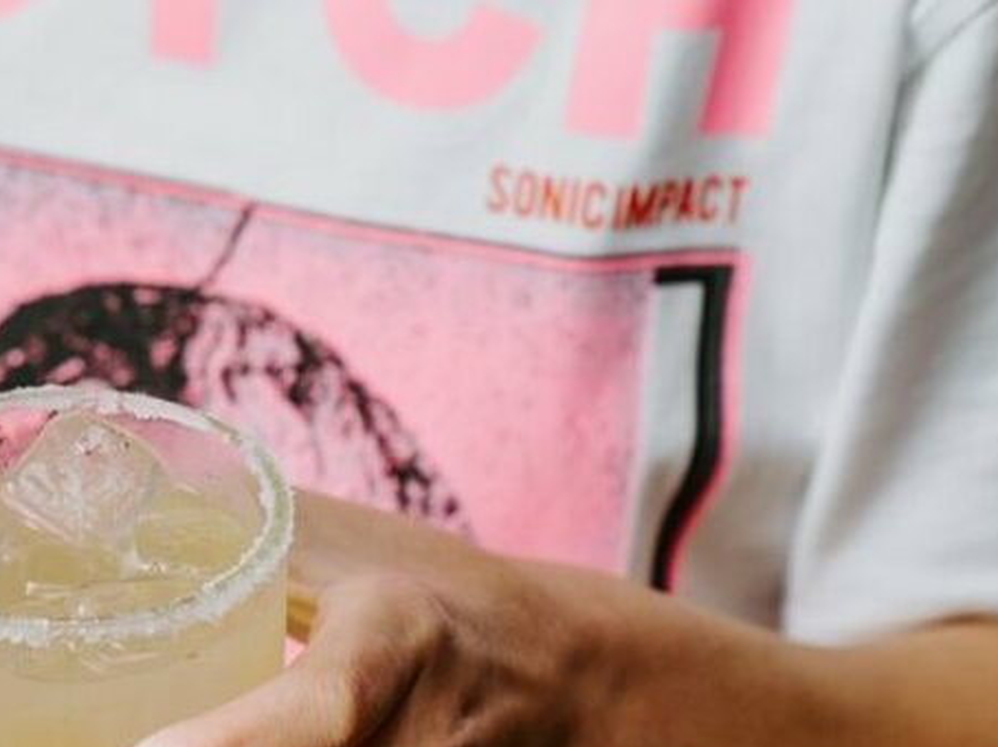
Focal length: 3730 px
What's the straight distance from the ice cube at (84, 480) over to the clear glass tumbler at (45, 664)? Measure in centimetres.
The ice cube at (84, 480) and the clear glass tumbler at (45, 664) are 4.7 cm apart.
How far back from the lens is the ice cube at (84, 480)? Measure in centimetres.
In this image, the depth of the ice cube at (84, 480) is roughly 69.5 cm.
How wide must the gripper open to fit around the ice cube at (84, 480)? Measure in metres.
To fit around the ice cube at (84, 480), the fingers should spread 0.030 m.
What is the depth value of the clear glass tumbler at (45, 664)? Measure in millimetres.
The z-distance from the camera to the clear glass tumbler at (45, 664) is 664 mm.
